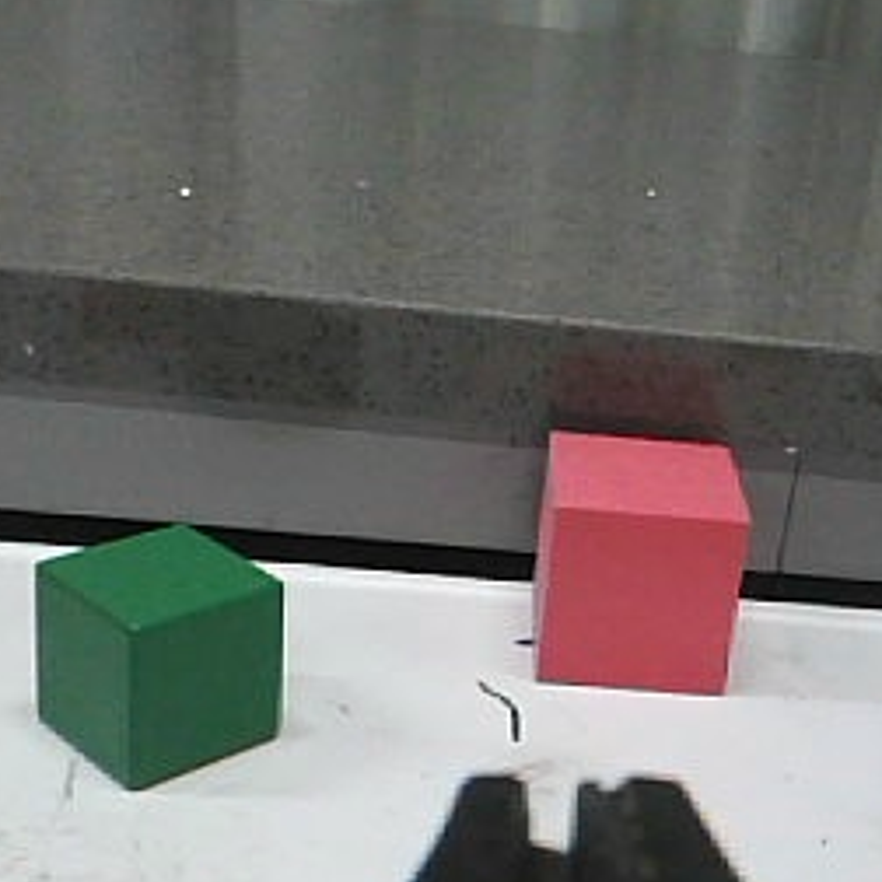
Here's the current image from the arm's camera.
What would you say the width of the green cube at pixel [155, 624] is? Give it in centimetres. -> 6.4 centimetres
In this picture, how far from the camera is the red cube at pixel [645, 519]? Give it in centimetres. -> 50.4 centimetres
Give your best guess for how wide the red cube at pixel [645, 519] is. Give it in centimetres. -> 6.0 centimetres
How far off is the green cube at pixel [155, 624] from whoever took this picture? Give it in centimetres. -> 43.9 centimetres
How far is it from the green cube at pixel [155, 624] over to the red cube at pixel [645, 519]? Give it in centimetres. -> 14.5 centimetres
